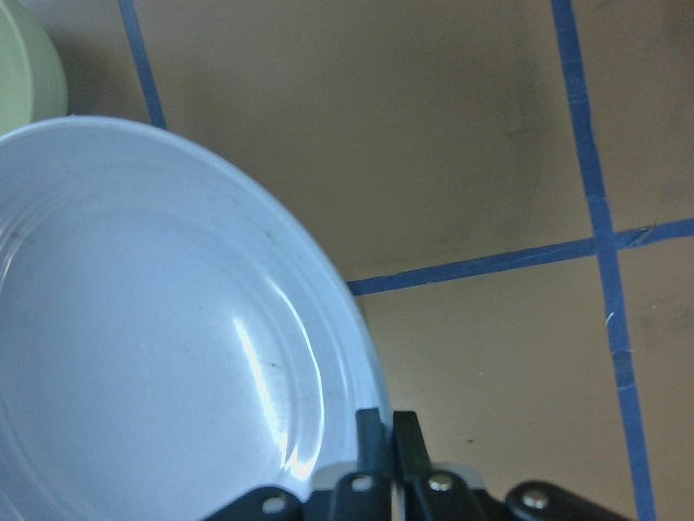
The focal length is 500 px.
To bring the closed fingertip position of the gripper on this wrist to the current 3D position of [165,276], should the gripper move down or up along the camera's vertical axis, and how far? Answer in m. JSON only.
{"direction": "up", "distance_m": 0.052}

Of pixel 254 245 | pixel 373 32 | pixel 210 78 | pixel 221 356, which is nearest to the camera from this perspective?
pixel 254 245

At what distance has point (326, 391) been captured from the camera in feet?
0.623

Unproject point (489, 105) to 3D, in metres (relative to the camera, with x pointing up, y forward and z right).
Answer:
(0.084, 0.274, 0.076)

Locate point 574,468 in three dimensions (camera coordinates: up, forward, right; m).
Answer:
(-0.125, 0.304, 0.136)

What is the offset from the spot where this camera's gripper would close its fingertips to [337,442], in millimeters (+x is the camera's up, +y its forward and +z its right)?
(-11, 30, -16)

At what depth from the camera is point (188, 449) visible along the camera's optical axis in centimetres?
20.5

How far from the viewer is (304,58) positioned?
0.294 meters

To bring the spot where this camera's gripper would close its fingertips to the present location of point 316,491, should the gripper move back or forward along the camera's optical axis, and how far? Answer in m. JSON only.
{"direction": "back", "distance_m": 0.040}

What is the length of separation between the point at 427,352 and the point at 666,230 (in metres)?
0.147

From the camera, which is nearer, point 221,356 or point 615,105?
point 221,356

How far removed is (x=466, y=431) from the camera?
0.316 m

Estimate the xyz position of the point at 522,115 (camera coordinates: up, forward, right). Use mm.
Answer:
(78, 271, 93)

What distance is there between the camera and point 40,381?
203 millimetres

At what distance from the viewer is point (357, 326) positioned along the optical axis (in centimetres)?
16.6

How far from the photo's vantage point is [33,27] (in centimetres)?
28.3

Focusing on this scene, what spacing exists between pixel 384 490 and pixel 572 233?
8.35 inches

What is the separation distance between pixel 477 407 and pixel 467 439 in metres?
0.023

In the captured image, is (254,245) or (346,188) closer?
(254,245)

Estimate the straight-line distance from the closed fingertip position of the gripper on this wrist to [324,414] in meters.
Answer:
0.038

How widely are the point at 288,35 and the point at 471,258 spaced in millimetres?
168

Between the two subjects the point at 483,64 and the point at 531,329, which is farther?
the point at 531,329

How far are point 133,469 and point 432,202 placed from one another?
20.0cm

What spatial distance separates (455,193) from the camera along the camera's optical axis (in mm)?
288

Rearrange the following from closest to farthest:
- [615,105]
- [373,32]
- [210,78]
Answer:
1. [615,105]
2. [373,32]
3. [210,78]

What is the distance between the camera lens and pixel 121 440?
201 millimetres
